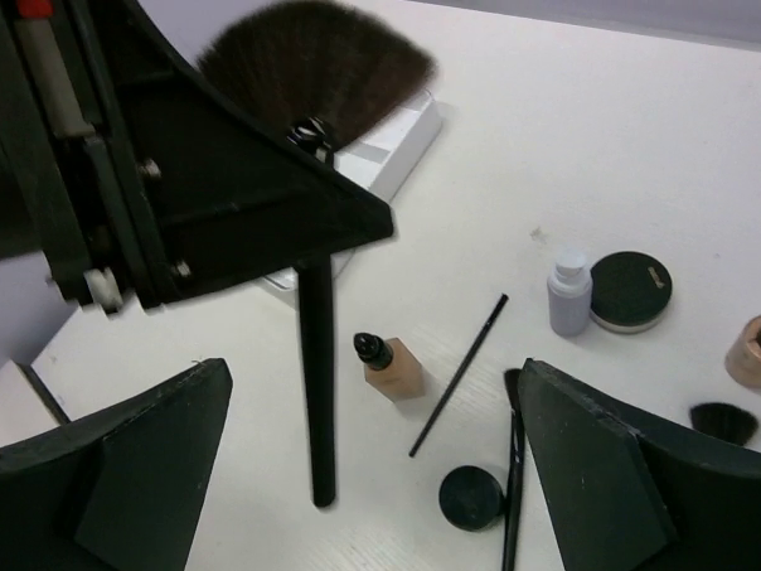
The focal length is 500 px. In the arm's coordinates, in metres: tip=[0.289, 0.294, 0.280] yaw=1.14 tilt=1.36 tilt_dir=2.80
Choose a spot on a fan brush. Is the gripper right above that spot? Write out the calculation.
Fan brush: at (316, 58)
Going straight down, the gripper lands at: (502, 483)
Offset right in the picture ≈ -0.002 m
Offset up in the picture ≈ 0.088 m
Picture right, in the arm's axes = (cos(yaw), sin(yaw)) = (cos(1.14), sin(1.14)) = (0.418, 0.909)
Picture up, in the arm's axes = (-sin(yaw), cos(yaw)) = (-0.909, 0.418)
Move = offset right · picture right + offset up · picture up = -0.002 · (0.418, 0.909) + 0.088 · (-0.909, 0.418) = (-0.081, 0.035) m
Goal = tip + move = (0.289, 0.294) + (-0.081, 0.035) = (0.208, 0.329) m
Distance to move = √((-0.081)² + 0.035²) = 0.088 m
Lined up (within 0.02 m)? 0.088 ≥ 0.02, so no
